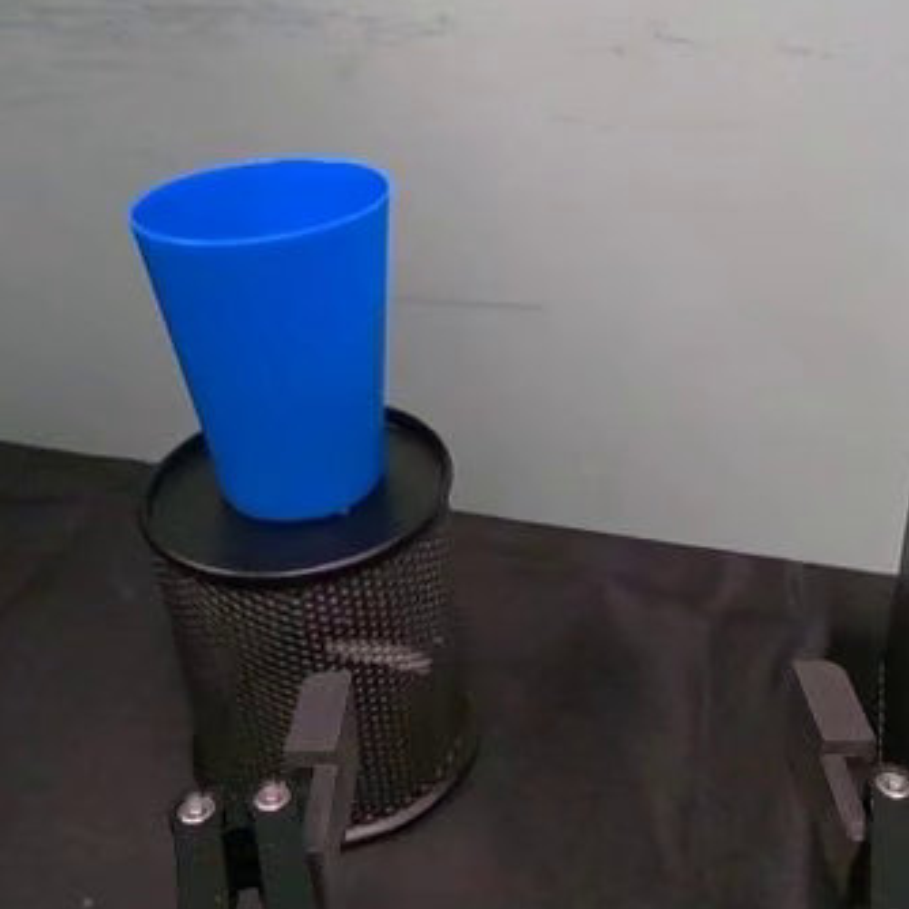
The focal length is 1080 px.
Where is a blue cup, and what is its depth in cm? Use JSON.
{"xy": [265, 254], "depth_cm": 23.4}
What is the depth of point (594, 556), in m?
0.409
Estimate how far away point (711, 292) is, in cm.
69.1
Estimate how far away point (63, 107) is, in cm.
76.2
